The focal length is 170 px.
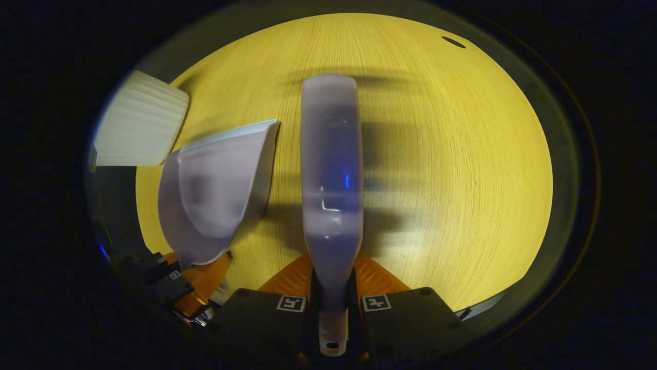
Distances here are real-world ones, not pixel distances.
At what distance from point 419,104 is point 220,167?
0.670 feet

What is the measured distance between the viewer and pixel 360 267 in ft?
0.336

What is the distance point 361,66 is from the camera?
11.4 cm

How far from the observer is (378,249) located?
0.420 ft

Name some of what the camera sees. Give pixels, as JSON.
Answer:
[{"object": "broom", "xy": [330, 169]}, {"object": "wooden desktop", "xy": [451, 154]}]

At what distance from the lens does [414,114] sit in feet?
0.366

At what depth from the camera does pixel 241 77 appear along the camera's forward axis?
0.139 meters

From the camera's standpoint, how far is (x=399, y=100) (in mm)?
112

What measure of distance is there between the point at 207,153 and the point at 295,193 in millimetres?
124

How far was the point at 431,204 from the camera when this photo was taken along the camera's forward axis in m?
0.118

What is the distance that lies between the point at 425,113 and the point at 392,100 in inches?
1.24

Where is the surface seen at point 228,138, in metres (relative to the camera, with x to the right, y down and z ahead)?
(-0.107, -0.061, 0.142)

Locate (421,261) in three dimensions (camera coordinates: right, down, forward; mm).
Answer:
(87, 78, 124)

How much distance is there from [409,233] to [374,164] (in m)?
0.072

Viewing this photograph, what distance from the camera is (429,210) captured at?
4.67 inches
